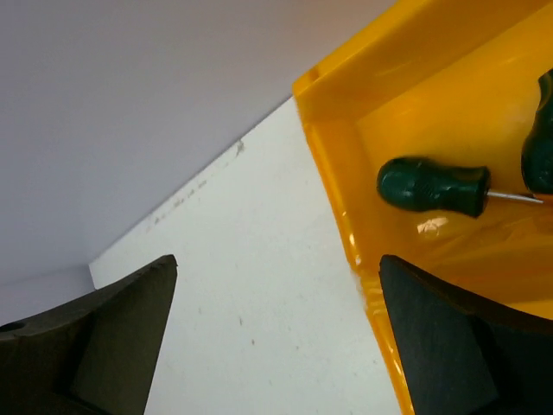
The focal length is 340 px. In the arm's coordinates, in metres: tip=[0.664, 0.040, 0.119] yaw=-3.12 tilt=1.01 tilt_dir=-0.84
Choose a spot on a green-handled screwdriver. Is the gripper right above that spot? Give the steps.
Green-handled screwdriver: at (433, 186)
Spot straight below the gripper: (402, 226)
Offset right in the picture ~ 0.030 m
Offset up in the picture ~ 0.030 m
Picture right, in the arm's axes = (cos(yaw), sin(yaw)) = (cos(-3.12), sin(-3.12)) = (-1.000, -0.022)
Picture up, in the arm's axes = (-sin(yaw), cos(yaw)) = (0.022, -1.000)
Move = offset right * picture right + offset up * picture up = 0.030 * (-1.000, -0.022) + 0.030 * (0.022, -1.000) = (-0.029, -0.031) m
Goal = tip + move = (0.664, 0.040) + (-0.029, -0.031) = (0.635, 0.009) m
Length of the move = sqrt((-0.029)**2 + (-0.031)**2) = 0.042 m
Lined up (within 0.02 m)? 0.042 >= 0.02, so no
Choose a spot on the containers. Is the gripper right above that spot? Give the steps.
Containers: at (346, 200)
Spot straight below the gripper: (402, 226)
Offset right in the picture ~ -0.023 m
Offset up in the picture ~ 0.018 m
Picture right, in the arm's axes = (cos(yaw), sin(yaw)) = (cos(-3.12), sin(-3.12)) = (-1.000, -0.022)
Picture up, in the arm's axes = (-sin(yaw), cos(yaw)) = (0.022, -1.000)
Move = offset right * picture right + offset up * picture up = -0.023 * (-1.000, -0.022) + 0.018 * (0.022, -1.000) = (0.023, -0.017) m
Goal = tip + move = (0.664, 0.040) + (0.023, -0.017) = (0.687, 0.023) m
Length of the move = sqrt(0.023**2 + (-0.017)**2) = 0.029 m
Lined up (within 0.02 m)? 0.029 >= 0.02, so no
